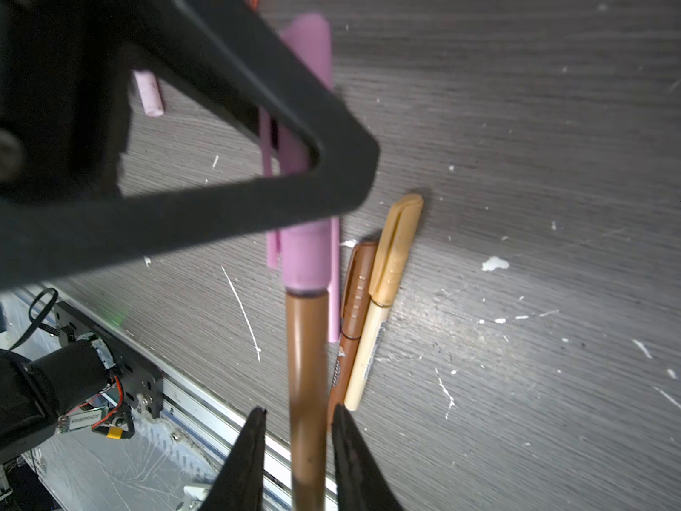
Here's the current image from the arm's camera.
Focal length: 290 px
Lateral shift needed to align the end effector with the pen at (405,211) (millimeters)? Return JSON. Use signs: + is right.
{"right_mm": 54}
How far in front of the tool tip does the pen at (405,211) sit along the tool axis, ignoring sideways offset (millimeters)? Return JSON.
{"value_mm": 76}
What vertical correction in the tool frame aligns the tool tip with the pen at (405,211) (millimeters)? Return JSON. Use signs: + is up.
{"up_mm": 42}
